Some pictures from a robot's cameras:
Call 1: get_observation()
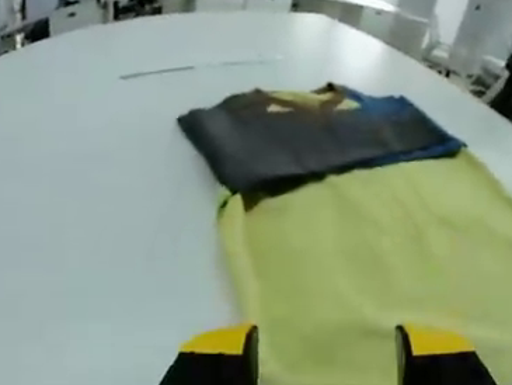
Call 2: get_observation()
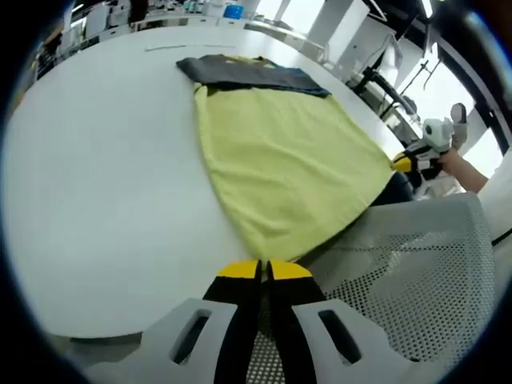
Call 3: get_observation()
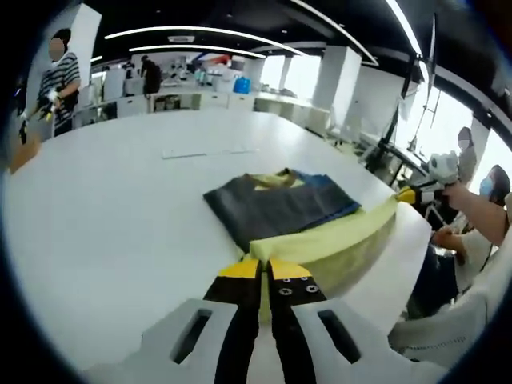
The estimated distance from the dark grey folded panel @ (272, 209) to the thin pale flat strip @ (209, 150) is 282 mm.
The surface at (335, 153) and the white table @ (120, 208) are 778 mm apart.
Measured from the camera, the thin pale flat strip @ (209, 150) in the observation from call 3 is 472 mm away.
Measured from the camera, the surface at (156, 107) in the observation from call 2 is 168 mm away.
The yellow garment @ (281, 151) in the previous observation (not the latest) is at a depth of 190 mm.
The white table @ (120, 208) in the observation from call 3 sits 231 mm from the camera.
